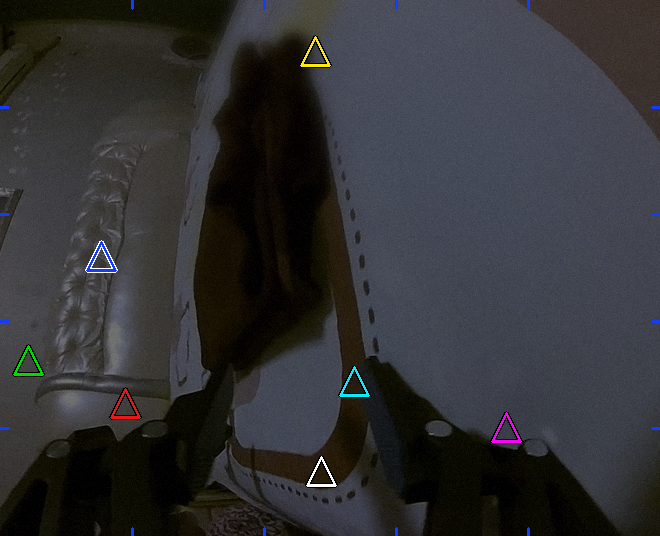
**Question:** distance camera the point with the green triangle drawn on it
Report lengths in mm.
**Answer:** 1005 mm.

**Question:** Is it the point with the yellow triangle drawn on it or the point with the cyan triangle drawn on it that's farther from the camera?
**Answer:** Farther: the point with the yellow triangle drawn on it

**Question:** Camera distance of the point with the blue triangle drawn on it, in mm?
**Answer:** It's 1133 mm away.

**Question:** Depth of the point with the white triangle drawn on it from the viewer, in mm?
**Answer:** Roughly 145 mm from the viewpoint.

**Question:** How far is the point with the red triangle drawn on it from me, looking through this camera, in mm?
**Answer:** It's about 883 mm away.

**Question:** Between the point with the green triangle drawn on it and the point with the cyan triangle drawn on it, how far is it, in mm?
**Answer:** It's about 1640 mm.

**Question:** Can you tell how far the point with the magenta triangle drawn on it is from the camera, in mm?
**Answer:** 72 mm from the camera.

